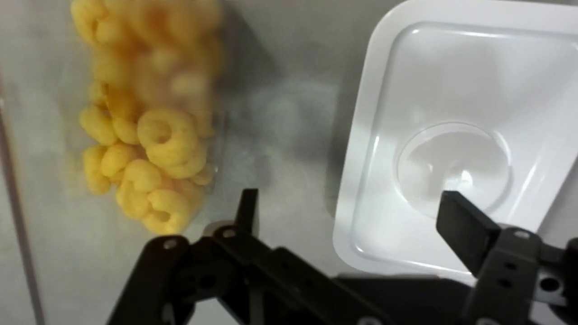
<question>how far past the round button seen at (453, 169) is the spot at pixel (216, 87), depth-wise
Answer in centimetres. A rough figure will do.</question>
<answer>4 cm</answer>
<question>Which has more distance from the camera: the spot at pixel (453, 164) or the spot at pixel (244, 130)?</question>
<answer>The spot at pixel (244, 130)</answer>
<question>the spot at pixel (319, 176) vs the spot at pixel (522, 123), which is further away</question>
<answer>The spot at pixel (319, 176)</answer>
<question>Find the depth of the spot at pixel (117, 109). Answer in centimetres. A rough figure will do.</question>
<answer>18 cm</answer>
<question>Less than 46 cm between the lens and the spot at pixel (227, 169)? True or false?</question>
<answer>True</answer>
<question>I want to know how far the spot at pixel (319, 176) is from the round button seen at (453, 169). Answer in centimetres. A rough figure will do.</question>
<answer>9 cm</answer>
